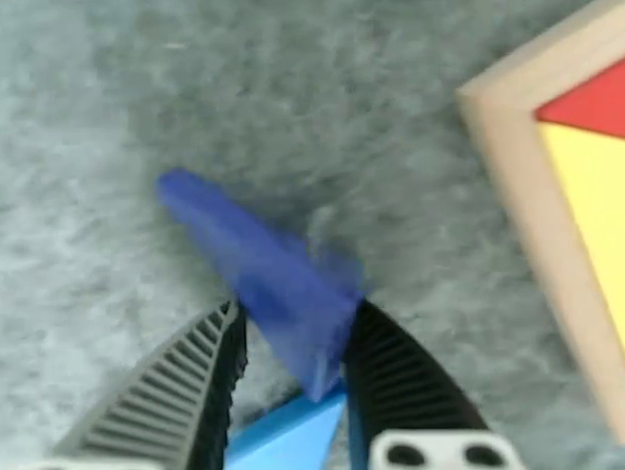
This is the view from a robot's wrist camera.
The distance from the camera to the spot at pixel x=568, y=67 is 90 mm.
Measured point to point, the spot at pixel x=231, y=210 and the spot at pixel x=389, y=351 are 46 mm apart.
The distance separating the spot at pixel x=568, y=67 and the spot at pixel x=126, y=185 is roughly 91 mm.
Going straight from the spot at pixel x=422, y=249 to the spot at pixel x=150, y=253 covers 64 mm.
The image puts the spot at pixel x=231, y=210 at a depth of 104 mm.
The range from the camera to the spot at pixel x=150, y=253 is 110 mm.
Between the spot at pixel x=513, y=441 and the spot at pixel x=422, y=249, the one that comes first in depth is the spot at pixel x=422, y=249.
